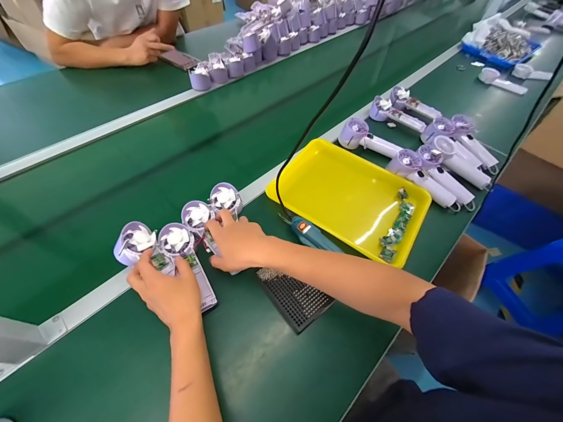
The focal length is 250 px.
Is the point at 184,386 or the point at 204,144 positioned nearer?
the point at 184,386

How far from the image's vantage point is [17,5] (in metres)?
1.61

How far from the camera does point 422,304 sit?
32.8 centimetres

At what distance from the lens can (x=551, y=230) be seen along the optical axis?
1226 millimetres

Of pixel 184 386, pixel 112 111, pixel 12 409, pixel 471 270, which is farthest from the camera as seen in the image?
pixel 112 111

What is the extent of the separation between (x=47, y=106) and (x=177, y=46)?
21.51 inches

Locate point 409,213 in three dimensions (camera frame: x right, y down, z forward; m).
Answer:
(0.301, 0.006, 0.588)

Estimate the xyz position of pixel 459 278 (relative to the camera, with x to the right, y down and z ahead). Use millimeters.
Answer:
(610, 231, 853)

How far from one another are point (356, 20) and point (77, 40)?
112.0 cm

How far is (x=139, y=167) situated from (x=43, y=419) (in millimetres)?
897

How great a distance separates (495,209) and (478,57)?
2.530ft

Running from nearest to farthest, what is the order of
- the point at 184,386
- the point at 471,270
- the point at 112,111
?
the point at 184,386 → the point at 471,270 → the point at 112,111

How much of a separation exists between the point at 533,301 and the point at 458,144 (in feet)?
2.69

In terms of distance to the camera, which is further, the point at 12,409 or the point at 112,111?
the point at 112,111

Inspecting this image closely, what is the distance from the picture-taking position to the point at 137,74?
93.3 centimetres

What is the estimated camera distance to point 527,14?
1.30 metres

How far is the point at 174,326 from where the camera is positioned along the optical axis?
36.6cm

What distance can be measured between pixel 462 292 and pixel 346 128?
69.0 cm

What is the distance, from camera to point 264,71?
0.97 meters

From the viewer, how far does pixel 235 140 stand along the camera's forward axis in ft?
3.38

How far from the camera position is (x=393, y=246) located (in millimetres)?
534

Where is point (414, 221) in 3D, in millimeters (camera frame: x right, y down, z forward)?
(303, 24, 568)
